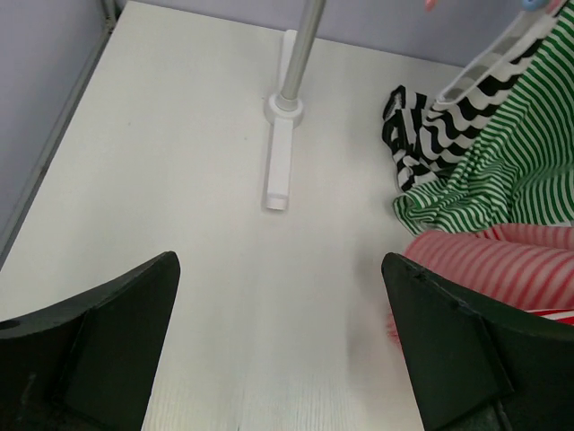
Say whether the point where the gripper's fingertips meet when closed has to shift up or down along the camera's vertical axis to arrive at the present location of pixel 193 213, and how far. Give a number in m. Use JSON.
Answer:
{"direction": "up", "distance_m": 0.027}

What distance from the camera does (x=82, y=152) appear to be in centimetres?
47.2

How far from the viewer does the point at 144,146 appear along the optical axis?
0.49 meters

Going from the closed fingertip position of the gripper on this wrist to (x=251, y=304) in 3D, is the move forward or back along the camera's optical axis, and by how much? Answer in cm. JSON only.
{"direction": "forward", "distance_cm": 26.7}

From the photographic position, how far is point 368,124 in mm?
587

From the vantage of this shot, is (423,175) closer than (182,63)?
Yes

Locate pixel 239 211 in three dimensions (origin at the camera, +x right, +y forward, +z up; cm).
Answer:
(-6.5, 47.1, 1.0)

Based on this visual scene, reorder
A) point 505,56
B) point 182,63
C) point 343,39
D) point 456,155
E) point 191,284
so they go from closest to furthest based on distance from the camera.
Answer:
point 505,56 < point 191,284 < point 456,155 < point 182,63 < point 343,39

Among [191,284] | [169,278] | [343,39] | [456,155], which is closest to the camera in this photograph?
[169,278]

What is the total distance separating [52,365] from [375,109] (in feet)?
2.01

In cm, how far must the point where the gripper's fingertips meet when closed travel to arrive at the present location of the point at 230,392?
28.2

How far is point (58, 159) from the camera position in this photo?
18.14 inches

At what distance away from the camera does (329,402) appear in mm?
381

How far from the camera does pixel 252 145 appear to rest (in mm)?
525

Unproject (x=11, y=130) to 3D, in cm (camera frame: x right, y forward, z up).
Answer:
(-35.0, 43.7, 11.1)

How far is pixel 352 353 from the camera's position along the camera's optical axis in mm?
410

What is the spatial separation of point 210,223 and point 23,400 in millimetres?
397

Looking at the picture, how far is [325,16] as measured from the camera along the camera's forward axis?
0.64 m

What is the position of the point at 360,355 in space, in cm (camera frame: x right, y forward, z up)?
(8.4, 41.0, -16.0)

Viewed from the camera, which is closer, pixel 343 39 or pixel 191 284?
pixel 191 284

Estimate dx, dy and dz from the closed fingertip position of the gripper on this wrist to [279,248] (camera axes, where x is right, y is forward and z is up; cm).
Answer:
(-1.0, 30.6, -1.9)

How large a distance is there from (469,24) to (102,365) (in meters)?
0.77

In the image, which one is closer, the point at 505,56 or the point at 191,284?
the point at 505,56

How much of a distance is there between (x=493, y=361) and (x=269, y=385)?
1.135 ft

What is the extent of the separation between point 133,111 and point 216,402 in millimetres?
414

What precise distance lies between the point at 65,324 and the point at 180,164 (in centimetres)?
43.6

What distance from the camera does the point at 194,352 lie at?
38.2 cm
